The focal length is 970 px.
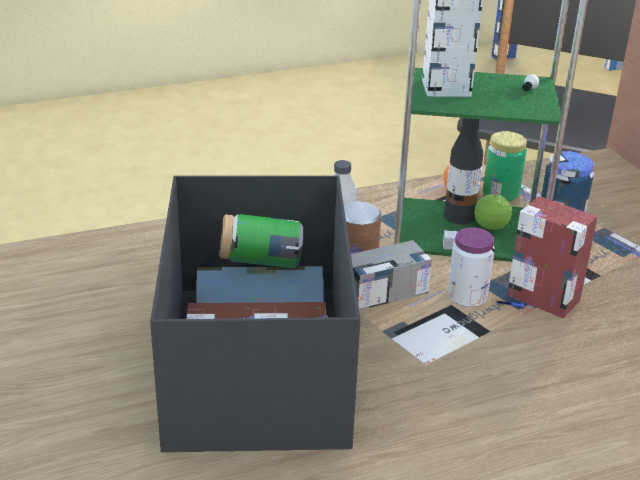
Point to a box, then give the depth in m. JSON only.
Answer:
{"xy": [551, 256], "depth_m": 1.556}

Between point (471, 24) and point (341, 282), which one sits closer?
point (341, 282)

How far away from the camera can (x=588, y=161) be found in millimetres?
1779

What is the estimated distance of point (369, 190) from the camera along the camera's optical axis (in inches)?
76.61

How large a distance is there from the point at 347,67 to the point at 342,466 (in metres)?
3.154

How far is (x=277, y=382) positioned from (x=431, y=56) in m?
0.657

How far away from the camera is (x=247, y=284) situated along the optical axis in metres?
1.509

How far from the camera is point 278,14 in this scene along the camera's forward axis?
160.35 inches

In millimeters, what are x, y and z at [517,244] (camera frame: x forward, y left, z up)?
(1587, -324, -7)

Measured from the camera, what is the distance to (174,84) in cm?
405.1

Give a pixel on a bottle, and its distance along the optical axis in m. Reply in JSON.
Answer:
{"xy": [464, 174], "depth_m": 1.772}

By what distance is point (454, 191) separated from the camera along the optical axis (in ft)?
5.899

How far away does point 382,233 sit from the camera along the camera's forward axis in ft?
5.924

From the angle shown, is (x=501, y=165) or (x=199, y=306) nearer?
(x=199, y=306)

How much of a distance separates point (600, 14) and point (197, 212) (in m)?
1.714

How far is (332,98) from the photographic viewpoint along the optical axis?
3.972 m

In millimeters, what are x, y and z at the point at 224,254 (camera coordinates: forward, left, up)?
(1478, 146, -22)

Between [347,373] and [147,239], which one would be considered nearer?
[347,373]

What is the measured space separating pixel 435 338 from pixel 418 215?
14.74 inches
